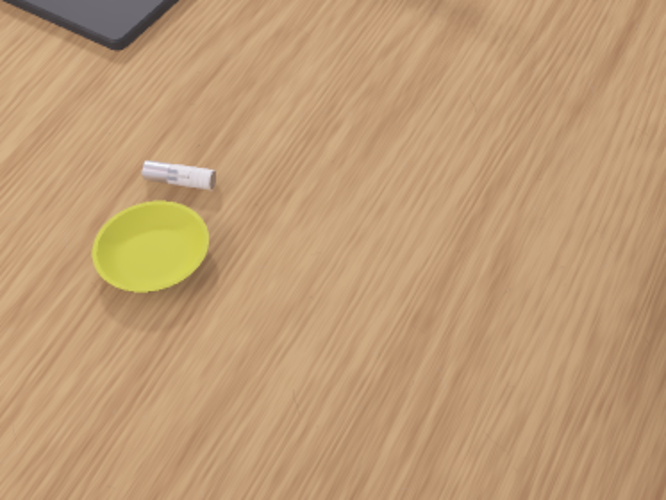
Operator: camera to the point at 407,336 distance pls
Tell me briefly.
Robot: Close to 776 mm.
Operator: distance the bowl at 150,247 and the point at 99,249
Tell me briefly.
Robot: Estimated: 34 mm.
Operator: How far is the battery at 179,175 from where the picture was taken? Answer in a sentence.
Robot: I'd estimate 860 mm.
